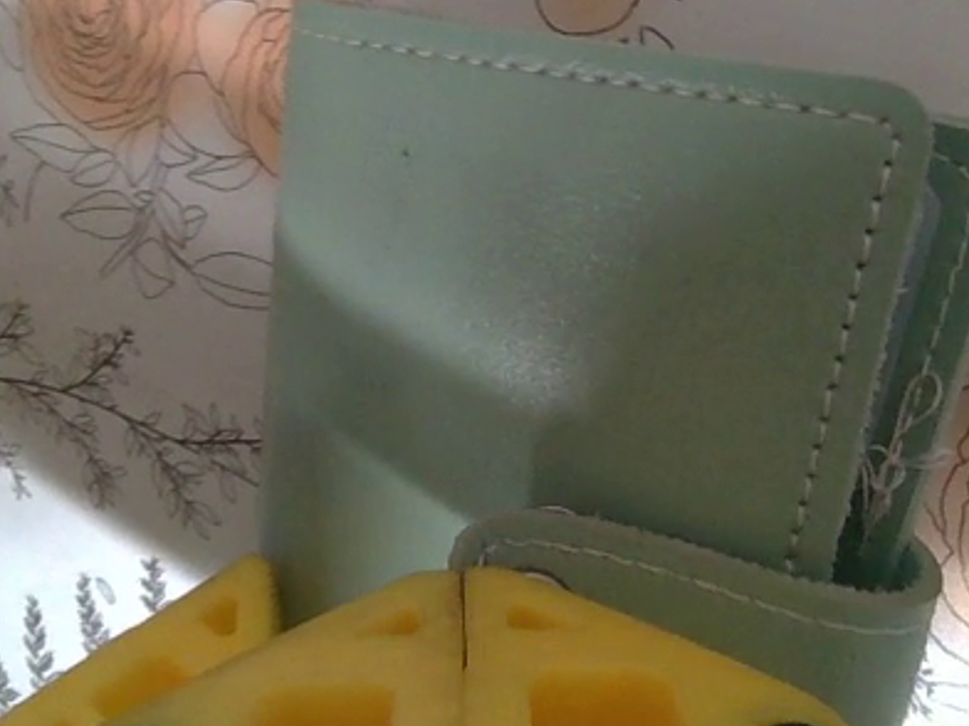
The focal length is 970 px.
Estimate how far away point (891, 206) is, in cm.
7.9
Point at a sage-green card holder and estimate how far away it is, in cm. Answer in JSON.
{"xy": [626, 309], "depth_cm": 9.0}
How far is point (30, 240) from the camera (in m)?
0.166
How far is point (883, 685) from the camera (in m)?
0.086
